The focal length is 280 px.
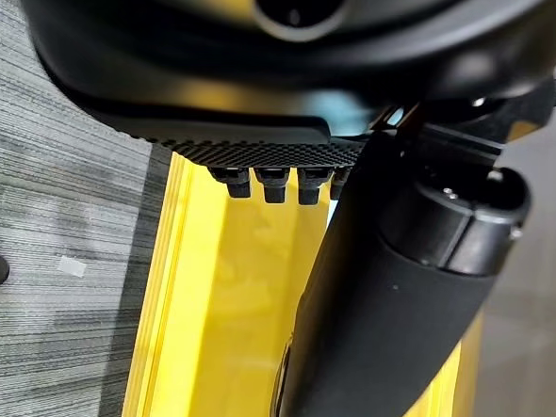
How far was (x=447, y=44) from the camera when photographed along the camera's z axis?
0.042 meters

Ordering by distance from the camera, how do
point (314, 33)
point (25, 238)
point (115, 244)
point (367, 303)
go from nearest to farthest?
point (314, 33) → point (367, 303) → point (25, 238) → point (115, 244)

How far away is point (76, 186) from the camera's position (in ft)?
1.903

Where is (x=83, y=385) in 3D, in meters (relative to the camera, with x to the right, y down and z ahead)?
(-0.403, 0.369, 0.601)

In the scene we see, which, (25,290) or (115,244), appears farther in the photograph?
(115,244)

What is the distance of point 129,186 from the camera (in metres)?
0.650

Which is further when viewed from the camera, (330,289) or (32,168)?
(32,168)

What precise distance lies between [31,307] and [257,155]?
2.152 feet

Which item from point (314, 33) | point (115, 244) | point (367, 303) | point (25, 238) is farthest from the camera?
point (115, 244)

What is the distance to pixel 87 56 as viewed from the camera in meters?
0.045

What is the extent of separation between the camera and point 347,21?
40 mm

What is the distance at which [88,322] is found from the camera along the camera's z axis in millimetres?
604

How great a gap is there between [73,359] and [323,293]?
0.721m

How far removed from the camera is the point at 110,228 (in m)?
0.626

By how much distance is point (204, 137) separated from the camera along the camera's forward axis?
66mm

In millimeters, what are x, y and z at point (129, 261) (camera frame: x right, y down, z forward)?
(-331, 120, 658)

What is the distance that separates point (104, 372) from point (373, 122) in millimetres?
789

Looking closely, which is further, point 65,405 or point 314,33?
point 65,405

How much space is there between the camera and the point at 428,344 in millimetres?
64

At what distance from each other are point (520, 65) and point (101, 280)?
725 mm

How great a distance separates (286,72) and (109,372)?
79.7cm

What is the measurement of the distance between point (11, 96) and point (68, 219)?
22.3 centimetres

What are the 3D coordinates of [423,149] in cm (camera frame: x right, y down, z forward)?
(3.0, -1.2, 5.8)
